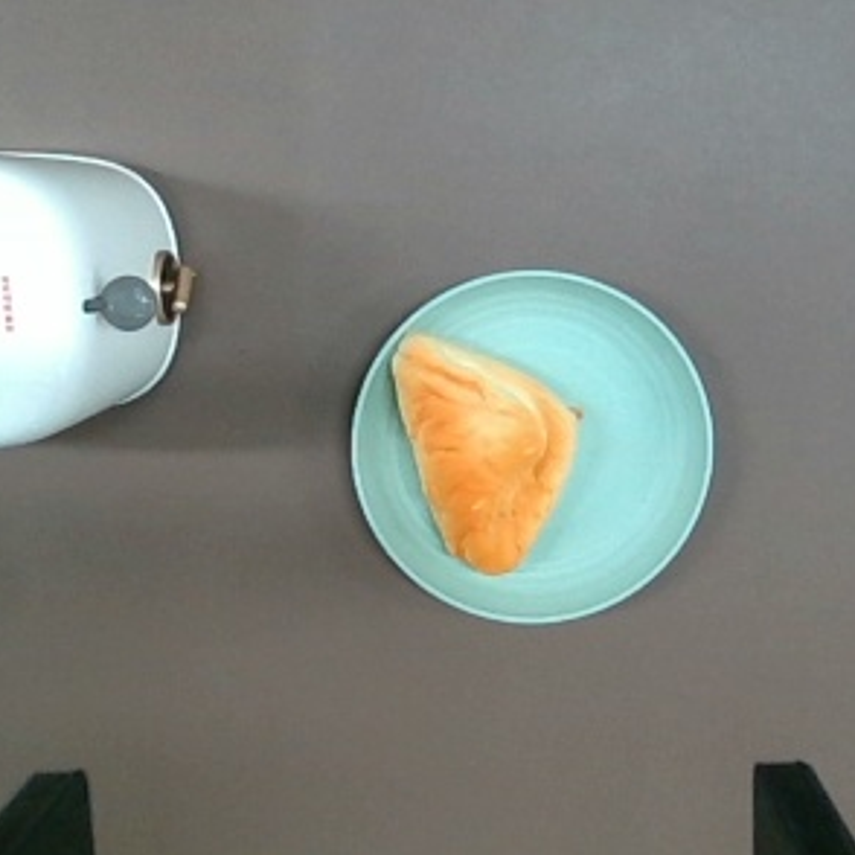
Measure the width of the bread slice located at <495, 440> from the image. ~9 cm
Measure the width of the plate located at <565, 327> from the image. ~20 cm
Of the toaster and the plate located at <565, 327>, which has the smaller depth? The toaster
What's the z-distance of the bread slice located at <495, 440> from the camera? ~59 cm
